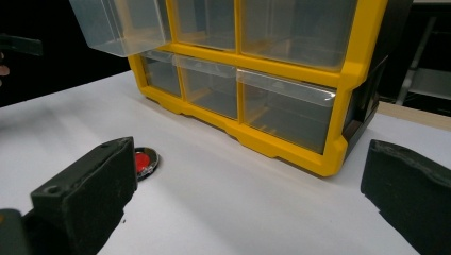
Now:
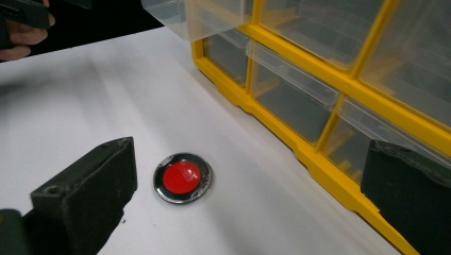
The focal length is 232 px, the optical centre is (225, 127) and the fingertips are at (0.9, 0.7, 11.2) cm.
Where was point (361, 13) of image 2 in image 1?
[228, 12]
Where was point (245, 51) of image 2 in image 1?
[172, 63]
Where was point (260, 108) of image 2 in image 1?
[195, 108]
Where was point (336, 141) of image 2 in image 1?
[254, 114]
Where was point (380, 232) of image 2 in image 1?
[298, 165]
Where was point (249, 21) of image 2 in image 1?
[170, 41]
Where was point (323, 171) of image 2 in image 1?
[249, 135]
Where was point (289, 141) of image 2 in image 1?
[220, 123]
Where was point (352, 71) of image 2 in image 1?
[236, 49]
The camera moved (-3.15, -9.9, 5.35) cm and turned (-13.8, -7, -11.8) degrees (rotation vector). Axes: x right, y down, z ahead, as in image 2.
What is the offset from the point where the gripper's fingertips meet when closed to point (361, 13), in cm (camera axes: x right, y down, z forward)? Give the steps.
Match in image 1: (228, 12)
Lens distortion: small
With the camera's turn undone = (228, 12) rotated by (13.8, 7, 11.8) degrees = (294, -64)
Disparity in y = -64 − 13 = -77 px
Pixels from centre = -64 − 127 = -191 px
Depth = (focal length × move down − pixels from centre × move ahead) ÷ disparity = (232 × (-9.9) − (-191) × 5.35) ÷ (-77) = (-2296.8 − (-1021.85)) ÷ (-77) = -1274.95 ÷ (-77) = 16.6 cm
Right of the camera ≈ 9.8 cm
Down from the camera ≈ -8.3 cm
From the fingertips = (right, down, depth) − fingertips = (9.8, -8.3, 16.6) − (0.9, 0.7, 11.2) = (8.9, -9.0, 5.4) cm
Is that point where the fingertips would close? no
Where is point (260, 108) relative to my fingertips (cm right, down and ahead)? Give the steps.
Match in image 1: (195, 108)
Lens distortion: small
With the camera's turn undone = (195, 108) rotated by (13.8, 7, 11.8) degrees = (233, 47)
Disparity in y = 47 − 108 = -61 px
Pixels from centre = 47 − 127 = -80 px
Depth = (focal length × move down − pixels from centre × move ahead) ÷ disparity = (232 × (-9.9) − (-80) × 5.35) ÷ (-61) = (-2296.8 − (-428)) ÷ (-61) = -1868.8 ÷ (-61) = 30.6 cm
Right of the camera = (x − centre x) × depth ÷ focal length = (260 − 225) × 30.6 ÷ 232 = 4.6 cm
Down from the camera = (y − centre y) × depth ÷ focal length = (108 − 127) × 30.6 ÷ 232 = -2.5 cm
From the fingertips = (right, down, depth) − fingertips = (4.6, -2.5, 30.6) − (0.9, 0.7, 11.2) = (3.7, -3.2, 19.4) cm
Is that point where the fingertips would close? no
